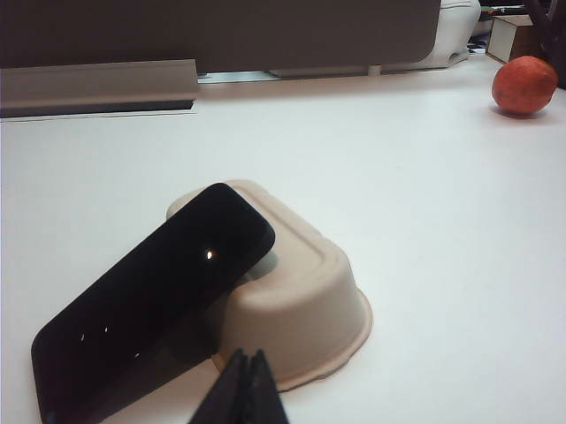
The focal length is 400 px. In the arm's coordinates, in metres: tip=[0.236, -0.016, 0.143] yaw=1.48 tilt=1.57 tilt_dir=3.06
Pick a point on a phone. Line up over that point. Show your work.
Phone: at (150, 299)
Spot straight below the gripper: below the picture
Gap right in the picture ≈ -0.076 m
Gap up in the picture ≈ 0.108 m
Picture right, in the arm's axes = (cos(yaw), sin(yaw)) = (cos(1.48), sin(1.48)) = (0.091, 0.996)
Picture up, in the arm's axes = (-sin(yaw), cos(yaw)) = (-0.996, 0.091)
Move = gap right × picture right + gap up × picture up = -0.076 × (0.091, 0.996) + 0.108 × (-0.996, 0.091) = (-0.114, -0.066) m
Goal = tip + move = (0.236, -0.016) + (-0.114, -0.066) = (0.122, -0.082) m
Length of the move = √((-0.114)² + (-0.066)²) = 0.132 m
Lined up before moving (within 0.02 m)? 0.132 ≥ 0.02, so no
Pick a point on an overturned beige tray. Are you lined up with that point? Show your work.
Overturned beige tray: at (301, 299)
Spot straight below the gripper: below the picture
Gap right in the picture ≈ 0.011 m
Gap up in the picture ≈ 0.105 m
Picture right, in the arm's axes = (cos(yaw), sin(yaw)) = (cos(1.48), sin(1.48)) = (0.091, 0.996)
Picture up, in the arm's axes = (-sin(yaw), cos(yaw)) = (-0.996, 0.091)
Move = gap right × picture right + gap up × picture up = 0.011 × (0.091, 0.996) + 0.105 × (-0.996, 0.091) = (-0.104, 0.021) m
Goal = tip + move = (0.236, -0.016) + (-0.104, 0.021) = (0.132, 0.005) m
Length of the move = √((-0.104)² + 0.021²) = 0.106 m
Lined up (within 0.02 m)? 0.106 ≥ 0.02, so no
